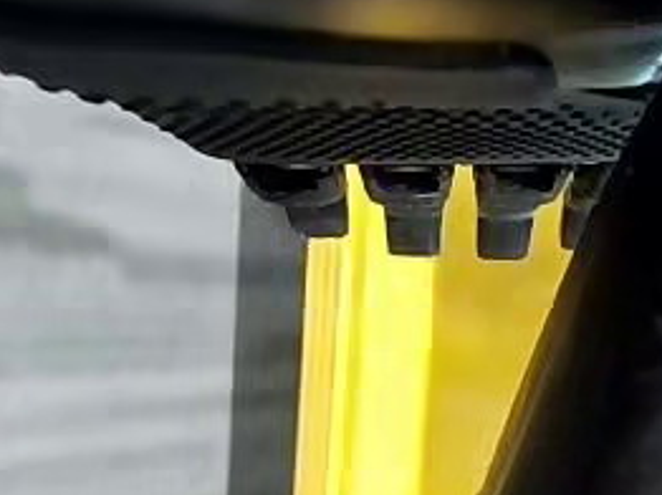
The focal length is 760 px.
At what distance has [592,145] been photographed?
9.2cm

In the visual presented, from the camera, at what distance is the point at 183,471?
2.272 ft

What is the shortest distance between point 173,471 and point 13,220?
0.244m

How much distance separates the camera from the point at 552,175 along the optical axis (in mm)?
129

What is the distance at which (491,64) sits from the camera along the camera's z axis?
0.069 m

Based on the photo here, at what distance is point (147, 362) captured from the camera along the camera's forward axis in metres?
0.673

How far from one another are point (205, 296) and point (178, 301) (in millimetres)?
25

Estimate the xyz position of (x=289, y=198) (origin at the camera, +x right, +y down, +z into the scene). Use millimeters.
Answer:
(-7, -9, 141)

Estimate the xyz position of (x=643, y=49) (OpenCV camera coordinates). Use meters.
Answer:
(0.027, -0.017, 0.065)

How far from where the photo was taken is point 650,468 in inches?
2.47

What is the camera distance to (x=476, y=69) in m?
0.070

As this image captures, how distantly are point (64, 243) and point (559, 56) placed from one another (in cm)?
60.6

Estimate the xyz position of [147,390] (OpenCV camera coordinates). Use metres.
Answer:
(-0.150, 0.121, 0.673)

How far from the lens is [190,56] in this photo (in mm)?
72

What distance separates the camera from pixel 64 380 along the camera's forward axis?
63.6 cm
